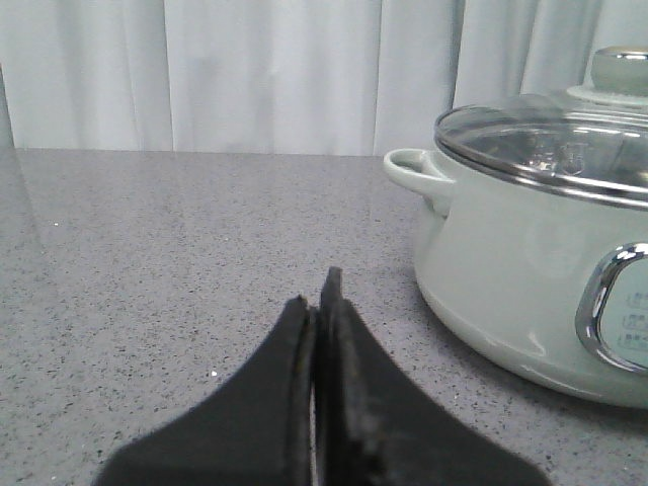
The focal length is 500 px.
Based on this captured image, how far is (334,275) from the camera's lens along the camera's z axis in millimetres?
132

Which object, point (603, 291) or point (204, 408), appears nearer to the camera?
point (204, 408)

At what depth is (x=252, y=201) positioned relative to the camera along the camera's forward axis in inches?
23.85

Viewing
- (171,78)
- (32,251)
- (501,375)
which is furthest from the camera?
(171,78)

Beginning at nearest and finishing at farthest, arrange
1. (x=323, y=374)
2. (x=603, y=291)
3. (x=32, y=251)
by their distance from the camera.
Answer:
(x=323, y=374)
(x=603, y=291)
(x=32, y=251)

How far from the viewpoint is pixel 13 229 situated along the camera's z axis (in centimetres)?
52.3

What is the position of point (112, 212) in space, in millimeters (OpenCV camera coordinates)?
(-242, -10, 569)

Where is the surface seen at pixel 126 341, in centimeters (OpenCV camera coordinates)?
(-14.0, 8.5, 35.3)

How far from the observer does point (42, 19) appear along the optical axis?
71.4 centimetres

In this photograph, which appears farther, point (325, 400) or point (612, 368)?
point (612, 368)

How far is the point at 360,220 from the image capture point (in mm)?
559

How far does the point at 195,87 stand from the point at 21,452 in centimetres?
58.9

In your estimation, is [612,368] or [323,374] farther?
[612,368]

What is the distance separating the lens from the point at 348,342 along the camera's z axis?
0.096 metres

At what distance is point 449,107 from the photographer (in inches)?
30.26

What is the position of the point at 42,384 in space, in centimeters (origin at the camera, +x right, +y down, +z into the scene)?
(-17.6, 10.2, 31.2)

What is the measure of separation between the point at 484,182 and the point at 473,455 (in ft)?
0.806

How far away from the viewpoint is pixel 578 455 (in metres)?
0.269

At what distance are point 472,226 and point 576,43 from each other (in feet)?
1.909

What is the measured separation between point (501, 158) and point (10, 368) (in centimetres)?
33.4

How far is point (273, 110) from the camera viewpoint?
77.6cm

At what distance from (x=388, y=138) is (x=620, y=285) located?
0.565 metres

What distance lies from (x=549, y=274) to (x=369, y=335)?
0.202 m
